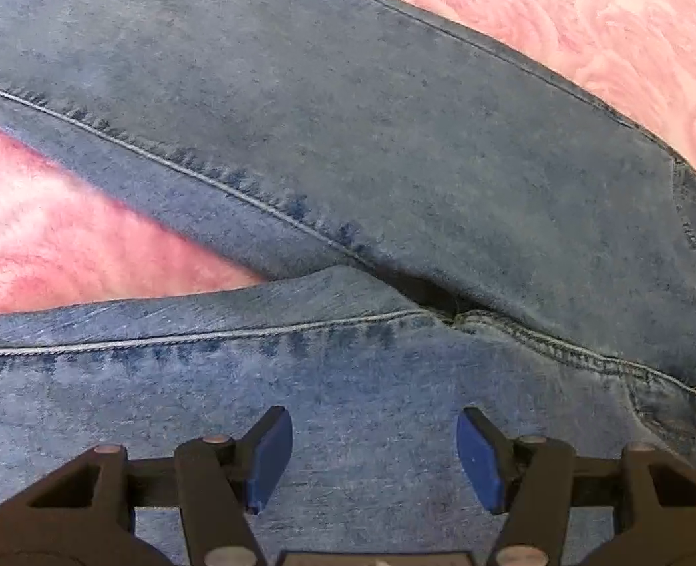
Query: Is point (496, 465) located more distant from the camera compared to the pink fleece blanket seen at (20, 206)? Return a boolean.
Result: false
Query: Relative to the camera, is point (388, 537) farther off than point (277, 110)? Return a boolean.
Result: false
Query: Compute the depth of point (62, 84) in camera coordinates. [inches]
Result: 8.1
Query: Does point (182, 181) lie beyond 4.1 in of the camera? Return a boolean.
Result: true
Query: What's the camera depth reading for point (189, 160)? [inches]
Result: 8.2
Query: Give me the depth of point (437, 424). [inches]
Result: 7.2
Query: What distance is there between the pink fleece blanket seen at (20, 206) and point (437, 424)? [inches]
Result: 8.0
